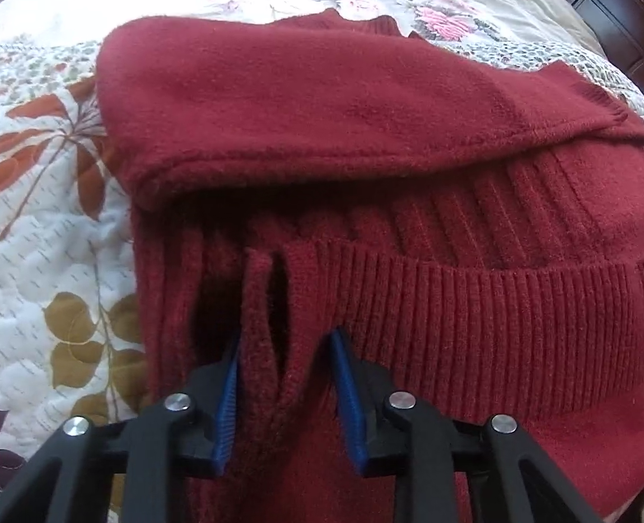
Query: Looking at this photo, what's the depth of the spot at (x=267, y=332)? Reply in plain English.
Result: The z-distance from the camera to the spot at (x=267, y=332) is 10.4 cm.
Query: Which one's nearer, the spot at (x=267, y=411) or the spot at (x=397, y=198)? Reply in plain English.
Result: Between the spot at (x=267, y=411) and the spot at (x=397, y=198), the one more in the foreground is the spot at (x=267, y=411).
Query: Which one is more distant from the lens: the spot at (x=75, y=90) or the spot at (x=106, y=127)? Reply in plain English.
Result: Depth comparison of the spot at (x=75, y=90) and the spot at (x=106, y=127): the farther is the spot at (x=75, y=90).
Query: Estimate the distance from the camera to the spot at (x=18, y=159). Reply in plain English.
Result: In this image, the depth of the spot at (x=18, y=159) is roughly 11.2 cm.
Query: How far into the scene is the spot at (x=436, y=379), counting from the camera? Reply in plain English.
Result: In this image, the depth of the spot at (x=436, y=379) is roughly 11.9 cm.
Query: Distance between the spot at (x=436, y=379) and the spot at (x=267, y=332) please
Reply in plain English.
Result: From the spot at (x=436, y=379) to the spot at (x=267, y=332) it is 6.6 cm.
